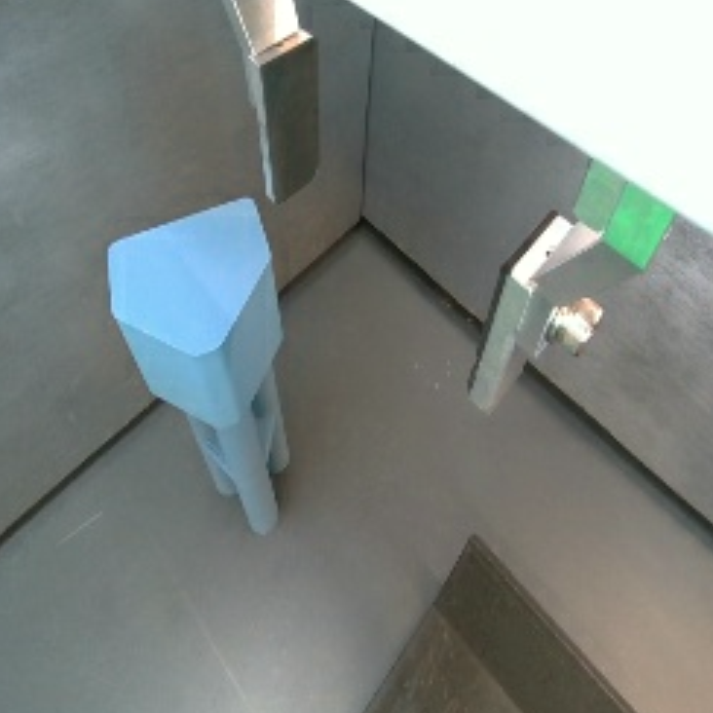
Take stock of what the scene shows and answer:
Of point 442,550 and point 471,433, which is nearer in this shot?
point 442,550

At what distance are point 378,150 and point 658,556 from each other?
30.7cm

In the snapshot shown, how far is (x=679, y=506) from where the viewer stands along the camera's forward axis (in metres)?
0.297

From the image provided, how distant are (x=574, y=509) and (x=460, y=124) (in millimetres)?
227

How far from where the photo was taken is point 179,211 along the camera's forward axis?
326 mm

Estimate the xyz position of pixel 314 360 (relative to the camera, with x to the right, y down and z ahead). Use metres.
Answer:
(-0.032, 0.003, 0.349)

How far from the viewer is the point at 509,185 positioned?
33.7 cm

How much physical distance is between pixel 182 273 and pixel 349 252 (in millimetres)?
232

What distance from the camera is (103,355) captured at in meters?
0.304

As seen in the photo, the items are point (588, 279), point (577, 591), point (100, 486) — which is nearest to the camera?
point (588, 279)

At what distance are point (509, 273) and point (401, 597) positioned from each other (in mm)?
203

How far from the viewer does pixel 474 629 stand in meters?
0.250

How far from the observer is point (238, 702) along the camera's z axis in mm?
246

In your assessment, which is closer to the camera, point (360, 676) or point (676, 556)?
point (360, 676)

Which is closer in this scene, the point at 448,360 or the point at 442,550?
the point at 442,550

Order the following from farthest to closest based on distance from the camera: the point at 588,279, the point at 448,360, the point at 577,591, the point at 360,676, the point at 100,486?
the point at 448,360, the point at 100,486, the point at 577,591, the point at 360,676, the point at 588,279

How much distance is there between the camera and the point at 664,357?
0.966 ft

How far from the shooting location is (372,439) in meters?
0.319

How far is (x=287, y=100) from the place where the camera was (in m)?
0.146

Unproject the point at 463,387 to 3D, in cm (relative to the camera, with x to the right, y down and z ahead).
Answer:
(7.9, 1.7, 33.9)

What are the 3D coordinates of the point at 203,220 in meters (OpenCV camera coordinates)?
(-0.067, -0.044, 0.197)

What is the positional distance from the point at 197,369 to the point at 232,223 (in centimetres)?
5.4

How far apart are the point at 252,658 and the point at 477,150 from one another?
0.996 feet
